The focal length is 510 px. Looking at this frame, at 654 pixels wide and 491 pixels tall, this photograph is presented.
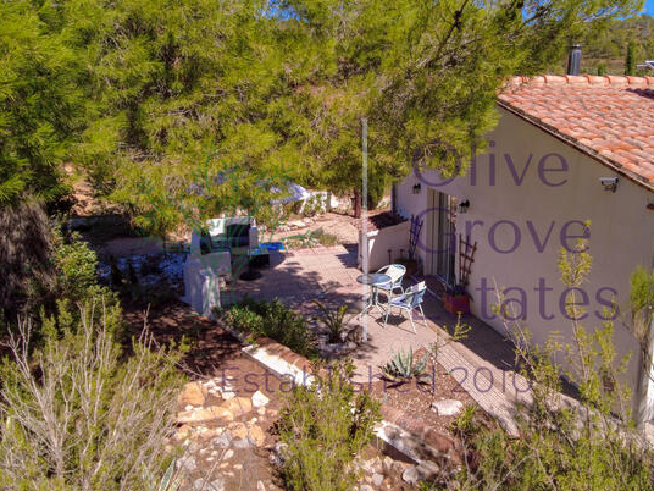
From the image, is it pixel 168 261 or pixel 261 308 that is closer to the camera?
pixel 261 308

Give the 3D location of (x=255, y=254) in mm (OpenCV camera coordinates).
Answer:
(-1550, 208, 11553)

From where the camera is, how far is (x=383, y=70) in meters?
5.74

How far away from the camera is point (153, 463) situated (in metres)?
3.69

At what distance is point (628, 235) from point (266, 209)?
4.19m

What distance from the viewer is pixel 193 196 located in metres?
4.96

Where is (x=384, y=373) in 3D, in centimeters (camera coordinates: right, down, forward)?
(76, 166, 661)

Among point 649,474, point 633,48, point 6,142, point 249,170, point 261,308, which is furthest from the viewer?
point 633,48

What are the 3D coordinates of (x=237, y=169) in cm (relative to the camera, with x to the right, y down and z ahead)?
(-85, -73, 507)

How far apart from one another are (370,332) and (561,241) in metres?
3.28

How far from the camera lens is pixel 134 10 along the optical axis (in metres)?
5.22

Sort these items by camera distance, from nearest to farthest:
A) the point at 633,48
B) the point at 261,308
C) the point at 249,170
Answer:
the point at 249,170 < the point at 261,308 < the point at 633,48

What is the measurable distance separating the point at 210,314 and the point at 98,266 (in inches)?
196

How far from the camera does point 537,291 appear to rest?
7.00m

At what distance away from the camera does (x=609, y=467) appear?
304cm

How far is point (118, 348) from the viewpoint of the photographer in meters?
4.87

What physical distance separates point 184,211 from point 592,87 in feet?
23.4

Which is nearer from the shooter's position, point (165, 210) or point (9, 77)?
point (9, 77)

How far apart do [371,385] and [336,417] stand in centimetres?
218

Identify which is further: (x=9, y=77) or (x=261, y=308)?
(x=261, y=308)

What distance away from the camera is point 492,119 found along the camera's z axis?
6244mm

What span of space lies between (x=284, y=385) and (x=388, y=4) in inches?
177

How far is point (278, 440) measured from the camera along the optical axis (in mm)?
4905
